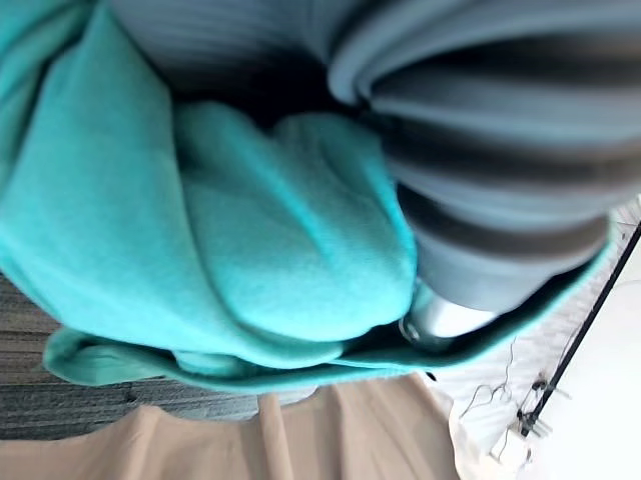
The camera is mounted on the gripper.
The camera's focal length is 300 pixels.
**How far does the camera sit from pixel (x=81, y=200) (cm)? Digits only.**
7.9

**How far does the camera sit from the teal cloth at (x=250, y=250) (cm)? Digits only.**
8.0

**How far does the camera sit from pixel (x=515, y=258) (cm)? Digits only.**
7.8

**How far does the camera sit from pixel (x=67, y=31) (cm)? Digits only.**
7.7

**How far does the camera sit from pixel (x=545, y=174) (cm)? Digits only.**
6.5

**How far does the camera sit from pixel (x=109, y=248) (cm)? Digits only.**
8.1

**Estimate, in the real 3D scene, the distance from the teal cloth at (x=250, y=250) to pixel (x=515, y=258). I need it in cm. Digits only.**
6.9

